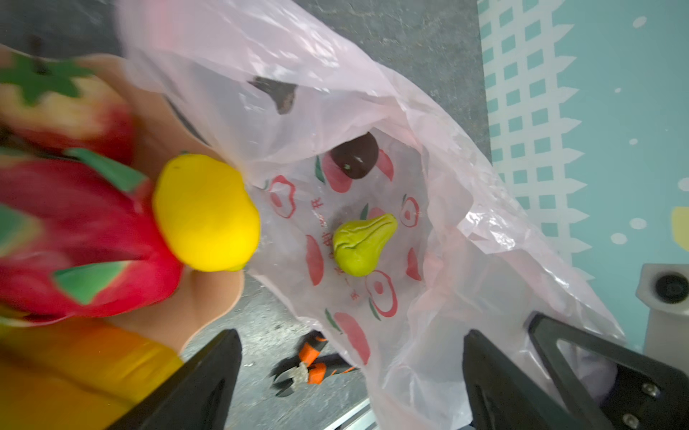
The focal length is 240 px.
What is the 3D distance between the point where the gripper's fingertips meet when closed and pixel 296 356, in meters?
0.249

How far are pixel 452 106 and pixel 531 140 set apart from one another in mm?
222

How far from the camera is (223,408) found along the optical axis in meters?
0.085

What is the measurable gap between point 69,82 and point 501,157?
738 millimetres

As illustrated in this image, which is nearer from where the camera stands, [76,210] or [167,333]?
[76,210]

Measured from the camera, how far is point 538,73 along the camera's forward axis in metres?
0.540

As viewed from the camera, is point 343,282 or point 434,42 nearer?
point 343,282

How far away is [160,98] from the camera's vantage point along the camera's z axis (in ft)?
0.608

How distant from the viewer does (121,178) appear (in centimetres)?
15.7

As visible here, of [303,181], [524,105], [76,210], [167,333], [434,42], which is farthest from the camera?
[524,105]

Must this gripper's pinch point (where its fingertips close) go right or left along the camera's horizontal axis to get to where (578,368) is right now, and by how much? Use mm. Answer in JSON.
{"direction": "right", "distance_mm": 147}

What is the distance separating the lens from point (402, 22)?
433 millimetres

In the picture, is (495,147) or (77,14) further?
(495,147)

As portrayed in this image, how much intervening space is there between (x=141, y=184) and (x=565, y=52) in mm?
737

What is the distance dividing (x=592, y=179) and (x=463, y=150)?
497 millimetres

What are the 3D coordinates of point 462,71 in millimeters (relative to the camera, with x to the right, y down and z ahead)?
(252, -285, 536)

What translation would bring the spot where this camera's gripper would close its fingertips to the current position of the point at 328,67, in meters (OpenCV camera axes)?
(-0.012, -0.131, 0.052)

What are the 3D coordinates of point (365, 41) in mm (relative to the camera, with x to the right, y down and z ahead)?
(26, -247, 382)

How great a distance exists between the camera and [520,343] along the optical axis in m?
0.164

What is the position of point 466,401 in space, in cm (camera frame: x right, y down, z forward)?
(8.7, 13.5, 17.9)

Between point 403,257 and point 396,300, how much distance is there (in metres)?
0.068

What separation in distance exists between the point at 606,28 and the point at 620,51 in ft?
0.162

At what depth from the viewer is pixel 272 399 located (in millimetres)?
283

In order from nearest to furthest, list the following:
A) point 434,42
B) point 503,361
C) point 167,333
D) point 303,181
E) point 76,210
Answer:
point 503,361 → point 76,210 → point 167,333 → point 303,181 → point 434,42

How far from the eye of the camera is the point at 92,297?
0.134 m

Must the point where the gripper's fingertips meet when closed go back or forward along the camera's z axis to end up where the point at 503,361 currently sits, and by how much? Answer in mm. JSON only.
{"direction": "back", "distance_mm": 19}

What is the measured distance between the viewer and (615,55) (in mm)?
442
